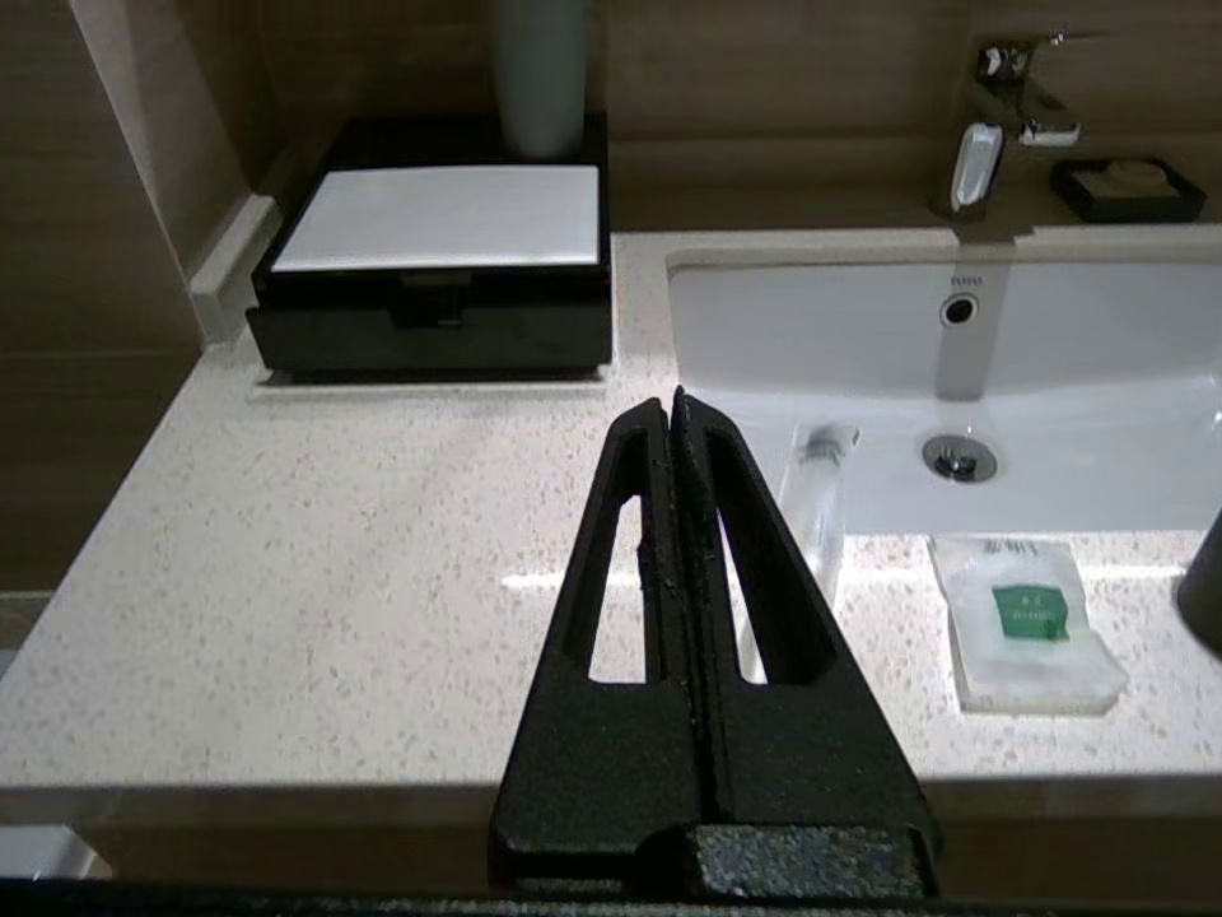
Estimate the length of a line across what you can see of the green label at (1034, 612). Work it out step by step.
Physical span ≈ 2.9 cm
Edges: (998, 612), (1068, 612)
Span in pixels = 1068 − 998 = 70 px
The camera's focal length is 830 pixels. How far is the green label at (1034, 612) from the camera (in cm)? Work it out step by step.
Distance = focal length × physical span / span in pixels = 830 × 2.9 / 70 = 34.4 cm
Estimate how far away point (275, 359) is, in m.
0.501
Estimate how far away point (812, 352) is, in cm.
69.6
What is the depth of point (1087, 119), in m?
0.683
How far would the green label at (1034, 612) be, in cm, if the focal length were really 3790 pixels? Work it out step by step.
Distance = focal length × physical span / span in pixels = 3790 × 2.9 / 70 = 157.0 cm
